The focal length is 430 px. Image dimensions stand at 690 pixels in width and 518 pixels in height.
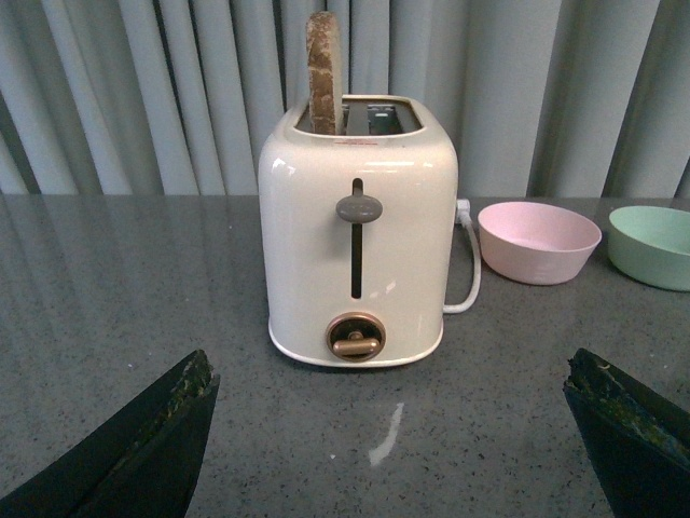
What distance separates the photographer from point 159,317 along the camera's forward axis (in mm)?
371

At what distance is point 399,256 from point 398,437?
0.112 m

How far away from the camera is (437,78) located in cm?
56.3

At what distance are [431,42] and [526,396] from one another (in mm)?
435

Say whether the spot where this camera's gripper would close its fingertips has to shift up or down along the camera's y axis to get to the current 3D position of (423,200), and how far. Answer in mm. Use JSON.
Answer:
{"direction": "up", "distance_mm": 56}

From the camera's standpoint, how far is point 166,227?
0.532 m

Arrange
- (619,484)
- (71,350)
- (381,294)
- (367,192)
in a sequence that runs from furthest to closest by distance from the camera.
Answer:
(71,350), (381,294), (367,192), (619,484)

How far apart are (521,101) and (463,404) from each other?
43.0 centimetres

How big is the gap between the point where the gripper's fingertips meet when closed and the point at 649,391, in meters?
0.052

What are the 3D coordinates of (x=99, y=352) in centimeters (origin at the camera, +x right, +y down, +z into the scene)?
(-19.1, 6.8, 33.2)

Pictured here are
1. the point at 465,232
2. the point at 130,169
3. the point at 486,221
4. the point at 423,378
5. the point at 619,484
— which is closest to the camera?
the point at 619,484

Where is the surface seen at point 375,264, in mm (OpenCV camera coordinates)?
(19, 0, 261)

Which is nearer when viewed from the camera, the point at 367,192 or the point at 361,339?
the point at 367,192

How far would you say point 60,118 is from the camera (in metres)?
0.602

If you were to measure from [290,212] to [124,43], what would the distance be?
1.505ft

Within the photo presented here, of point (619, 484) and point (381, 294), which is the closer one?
point (619, 484)

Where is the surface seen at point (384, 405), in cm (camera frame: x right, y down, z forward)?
(2.6, 9.3, 28.7)

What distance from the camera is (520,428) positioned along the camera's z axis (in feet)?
0.884

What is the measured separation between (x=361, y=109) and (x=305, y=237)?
7.04 inches

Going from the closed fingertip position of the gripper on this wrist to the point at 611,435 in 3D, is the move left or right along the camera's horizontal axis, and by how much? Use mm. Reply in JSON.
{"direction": "right", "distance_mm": 42}

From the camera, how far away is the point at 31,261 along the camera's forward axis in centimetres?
45.7

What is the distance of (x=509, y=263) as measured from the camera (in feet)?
1.351

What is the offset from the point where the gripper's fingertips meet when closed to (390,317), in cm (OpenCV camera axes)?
(2.0, 1.6, 17.9)

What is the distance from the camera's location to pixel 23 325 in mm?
362

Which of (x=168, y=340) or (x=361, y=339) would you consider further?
(x=168, y=340)

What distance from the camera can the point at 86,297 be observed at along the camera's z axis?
0.399 meters

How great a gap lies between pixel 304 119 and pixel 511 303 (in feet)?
0.794
